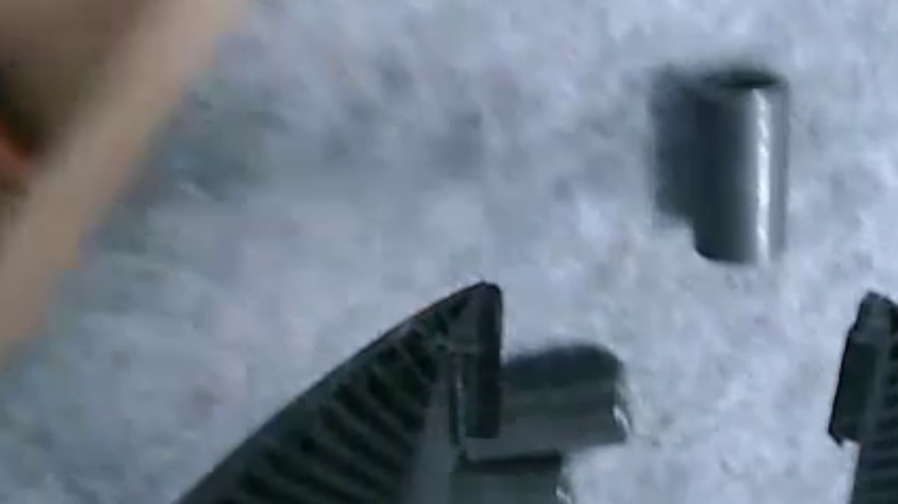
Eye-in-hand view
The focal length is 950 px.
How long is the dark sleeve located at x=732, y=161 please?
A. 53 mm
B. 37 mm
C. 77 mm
B. 37 mm
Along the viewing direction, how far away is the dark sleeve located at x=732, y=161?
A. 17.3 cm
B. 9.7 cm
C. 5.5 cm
A. 17.3 cm
